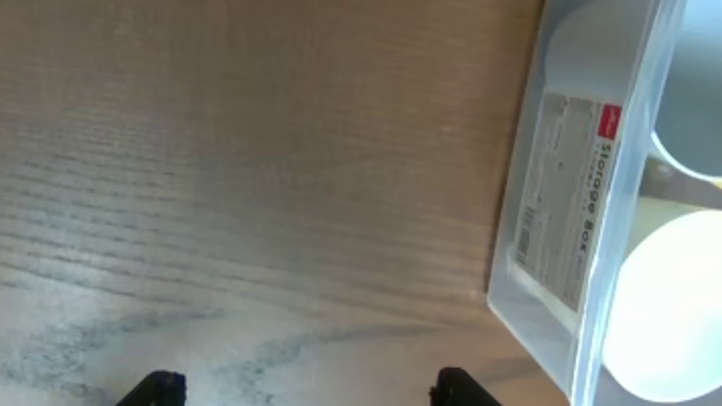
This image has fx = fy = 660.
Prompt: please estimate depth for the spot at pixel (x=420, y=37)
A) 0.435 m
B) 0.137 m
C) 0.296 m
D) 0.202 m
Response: C

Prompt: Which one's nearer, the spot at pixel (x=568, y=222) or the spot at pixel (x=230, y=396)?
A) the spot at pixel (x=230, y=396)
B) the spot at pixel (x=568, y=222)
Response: B

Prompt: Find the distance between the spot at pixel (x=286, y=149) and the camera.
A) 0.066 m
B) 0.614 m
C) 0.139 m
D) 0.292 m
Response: D

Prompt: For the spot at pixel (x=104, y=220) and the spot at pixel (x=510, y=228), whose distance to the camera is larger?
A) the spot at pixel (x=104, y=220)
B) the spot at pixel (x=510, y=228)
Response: B

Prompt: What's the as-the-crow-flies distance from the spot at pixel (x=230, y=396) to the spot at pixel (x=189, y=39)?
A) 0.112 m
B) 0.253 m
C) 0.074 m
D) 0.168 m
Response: D

